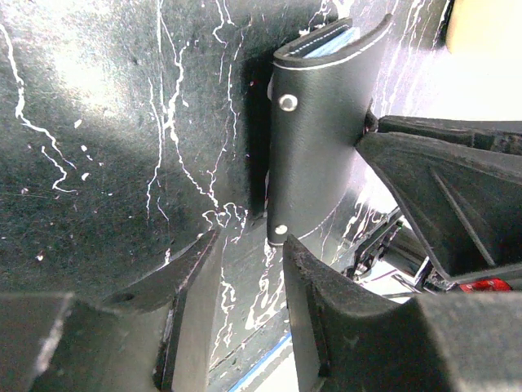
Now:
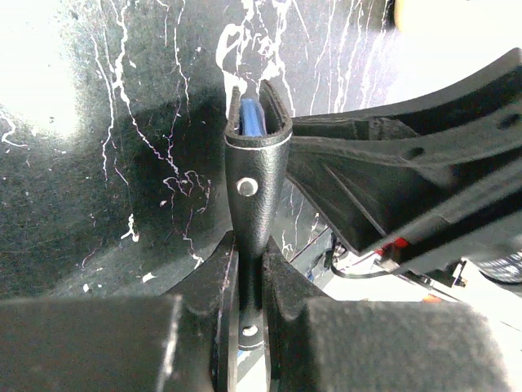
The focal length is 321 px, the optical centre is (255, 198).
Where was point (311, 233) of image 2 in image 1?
[336, 253]
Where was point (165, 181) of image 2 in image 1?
[204, 215]
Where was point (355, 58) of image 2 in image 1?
[401, 81]
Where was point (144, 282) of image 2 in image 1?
hidden
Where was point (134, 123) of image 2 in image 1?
[180, 161]
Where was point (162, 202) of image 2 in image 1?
[199, 235]
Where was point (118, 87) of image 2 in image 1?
[169, 127]
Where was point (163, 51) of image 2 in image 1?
[216, 88]
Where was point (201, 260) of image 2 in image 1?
[230, 286]
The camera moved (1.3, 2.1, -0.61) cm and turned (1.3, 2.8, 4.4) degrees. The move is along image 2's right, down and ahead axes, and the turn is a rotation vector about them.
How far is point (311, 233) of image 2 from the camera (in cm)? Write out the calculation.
Same point in image 1: (336, 253)
Lens distortion: small
With the camera's turn undone = (336, 253) rotated by (-1.3, -2.8, -4.4) degrees = (324, 254)
Parallax in y = 254 − 233 = 21 px
Pixels from centre = 254 − 198 = 56 px
Depth = (focal length × move down − pixels from centre × move ahead) ÷ parallax = (321 × 2.1 − 56 × (-0.61)) ÷ 21 = (674.1 − (-34.16)) ÷ 21 = 708.26 ÷ 21 = 33.7 cm
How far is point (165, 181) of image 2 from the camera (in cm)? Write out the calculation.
Same point in image 1: (204, 215)
Lens distortion: small
With the camera's turn undone = (204, 215) rotated by (-1.3, -2.8, -4.4) degrees = (189, 227)
Parallax in y = 227 − 181 = 46 px
Pixels from centre = 227 − 198 = 29 px
Depth = (focal length × move down − pixels from centre × move ahead) ÷ parallax = (321 × 2.1 − 29 × (-0.61)) ÷ 46 = (674.1 − (-17.69)) ÷ 46 = 691.79 ÷ 46 = 15.0 cm
